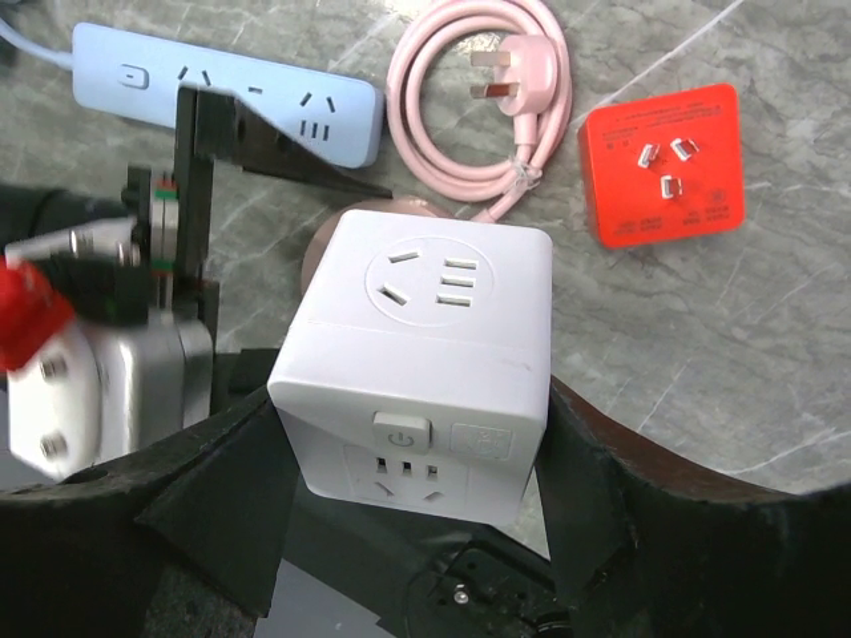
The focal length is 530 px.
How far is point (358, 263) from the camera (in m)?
0.129
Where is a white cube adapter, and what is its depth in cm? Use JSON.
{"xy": [408, 382], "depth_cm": 10.6}
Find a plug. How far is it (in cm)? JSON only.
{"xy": [524, 63], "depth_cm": 25.2}
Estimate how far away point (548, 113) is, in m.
0.265
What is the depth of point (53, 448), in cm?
12.5
